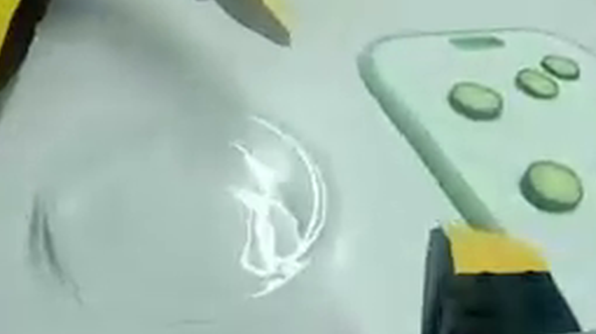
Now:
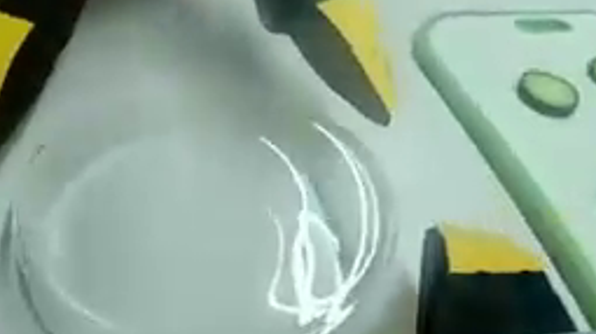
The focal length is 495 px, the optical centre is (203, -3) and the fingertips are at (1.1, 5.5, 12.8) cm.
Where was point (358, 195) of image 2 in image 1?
[310, 181]
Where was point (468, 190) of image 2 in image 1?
[406, 181]
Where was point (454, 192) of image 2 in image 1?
[392, 181]
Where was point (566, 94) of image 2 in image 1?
[492, 101]
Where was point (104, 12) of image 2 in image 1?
[66, 11]
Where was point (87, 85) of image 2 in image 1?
[59, 83]
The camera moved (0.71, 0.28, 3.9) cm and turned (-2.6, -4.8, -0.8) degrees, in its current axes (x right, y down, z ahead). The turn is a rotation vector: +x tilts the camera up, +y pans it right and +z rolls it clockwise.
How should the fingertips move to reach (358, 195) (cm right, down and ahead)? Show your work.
Match in image 1: (310, 181)
Lens distortion: too large to triangulate
Depth by eye ≈ 14.7 cm
Right of the camera ≈ 5.1 cm
Down from the camera ≈ 6.5 cm
From the fingertips = (right, down, depth) - fingertips = (5.1, 6.5, 14.7) - (1.1, 5.5, 12.8) = (4.0, 1.0, 1.9) cm
Between the fingers? no
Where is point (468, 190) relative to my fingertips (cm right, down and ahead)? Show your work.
Match in image 1: (406, 181)
Lens distortion: too large to triangulate
Depth by eye ≈ 14.5 cm
Right of the camera ≈ 9.2 cm
Down from the camera ≈ 6.8 cm
From the fingertips = (right, down, depth) - fingertips = (9.2, 6.8, 14.5) - (1.1, 5.5, 12.8) = (8.1, 1.3, 1.7) cm
Between the fingers? no
